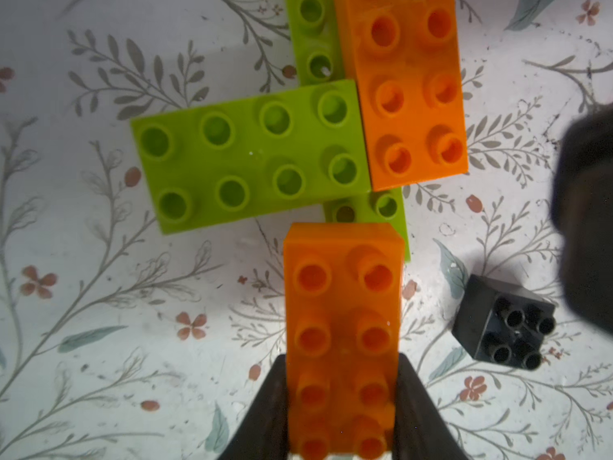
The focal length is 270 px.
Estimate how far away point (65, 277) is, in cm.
11.1
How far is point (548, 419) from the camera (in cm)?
15.1
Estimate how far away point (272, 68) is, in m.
0.107
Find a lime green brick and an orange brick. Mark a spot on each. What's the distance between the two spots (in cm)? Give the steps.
Lime green brick: at (256, 156), depth ≈ 7.3 cm
Orange brick: at (395, 6), depth ≈ 7.0 cm
Offset across the image ≈ 5.1 cm
Depth offset = 7.3 − 7.0 = 0.3 cm
Total distance = √(offset across the image² + depth offset²) = √(5.1² + 0.3²) = 5.1 cm
